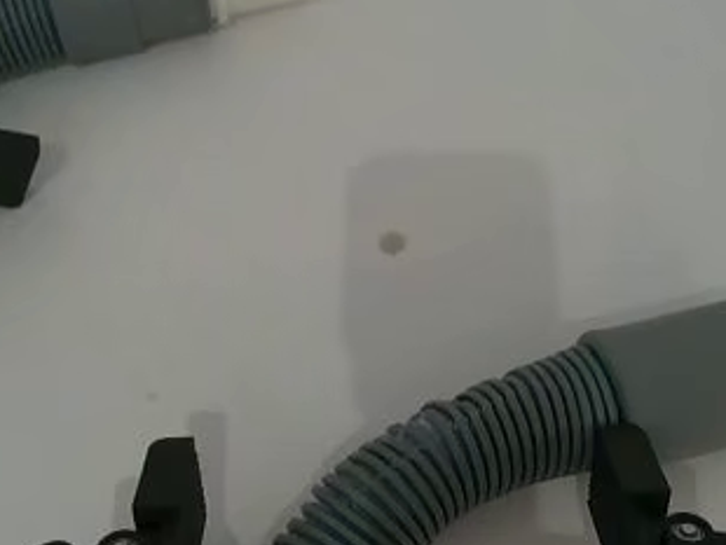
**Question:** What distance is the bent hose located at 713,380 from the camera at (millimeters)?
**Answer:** 140

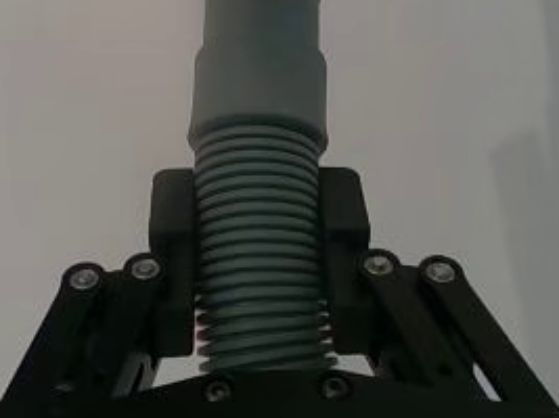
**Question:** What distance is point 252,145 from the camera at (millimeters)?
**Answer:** 148

